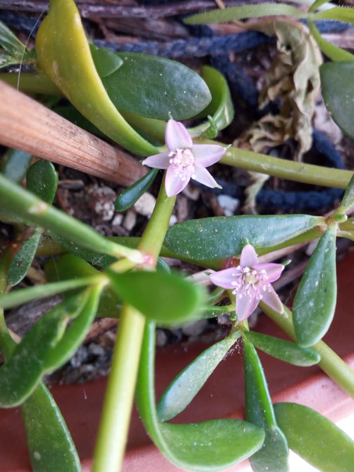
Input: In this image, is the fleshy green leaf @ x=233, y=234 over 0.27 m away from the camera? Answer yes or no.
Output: No.
